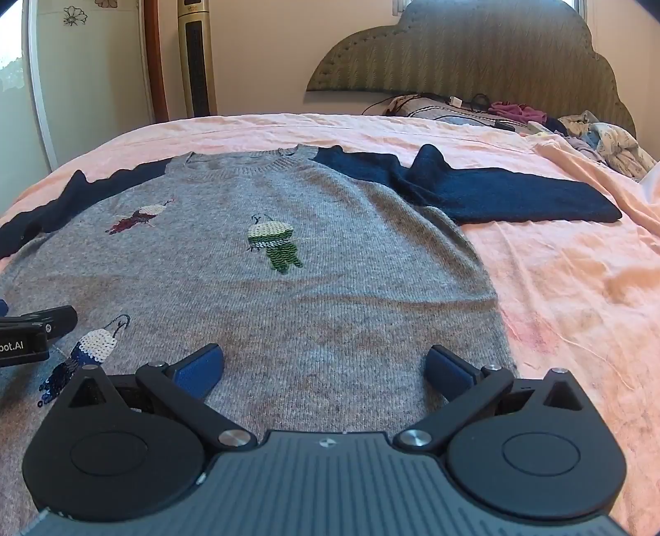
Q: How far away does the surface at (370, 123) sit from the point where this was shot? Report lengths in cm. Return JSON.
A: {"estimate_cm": 53.4}
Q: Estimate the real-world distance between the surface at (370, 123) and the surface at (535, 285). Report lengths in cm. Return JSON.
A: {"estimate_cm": 45.9}
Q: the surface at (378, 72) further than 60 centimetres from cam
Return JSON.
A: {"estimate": true}
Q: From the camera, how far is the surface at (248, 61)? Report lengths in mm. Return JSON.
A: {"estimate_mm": 1100}
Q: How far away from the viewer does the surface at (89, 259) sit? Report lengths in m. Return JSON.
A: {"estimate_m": 0.196}
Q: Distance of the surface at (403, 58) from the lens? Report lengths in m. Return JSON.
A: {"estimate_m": 1.072}
